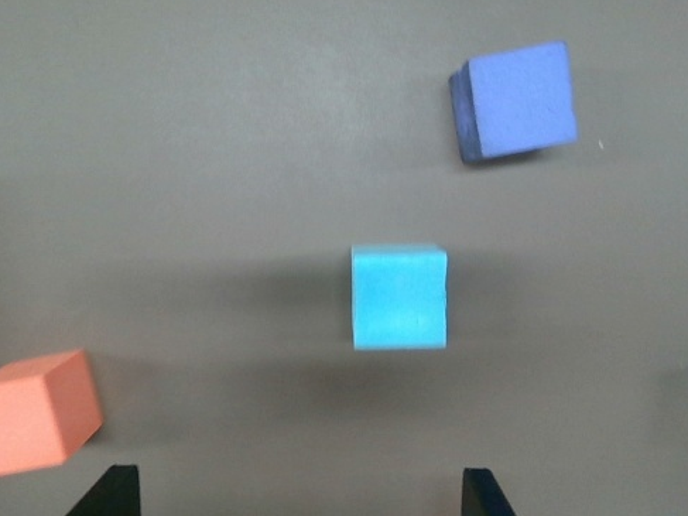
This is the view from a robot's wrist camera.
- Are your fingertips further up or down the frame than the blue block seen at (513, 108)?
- Down
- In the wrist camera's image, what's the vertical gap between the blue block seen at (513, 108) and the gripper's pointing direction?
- Up: 5.8 inches
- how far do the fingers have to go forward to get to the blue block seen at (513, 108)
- Roughly 7.0 inches
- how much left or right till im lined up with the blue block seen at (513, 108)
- Right: 4.5 inches
